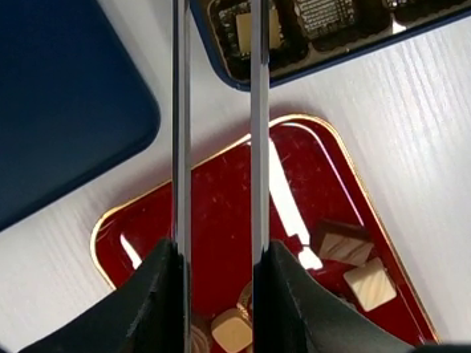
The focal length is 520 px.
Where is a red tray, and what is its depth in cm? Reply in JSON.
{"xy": [315, 185], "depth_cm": 33.1}
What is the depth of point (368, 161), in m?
0.330
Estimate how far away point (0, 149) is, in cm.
31.9
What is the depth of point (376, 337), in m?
0.081
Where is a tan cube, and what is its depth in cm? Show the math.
Pixel: (370, 284)
Endpoints: (361, 266), (380, 304)
Apparent size = √((380 - 361)² + (304 - 266)²) = 42 px
Physical size ≈ 2.8 cm
Depth = focal length · physical size / apparent size = 520 · 2.8 / 42 = 34.7 cm
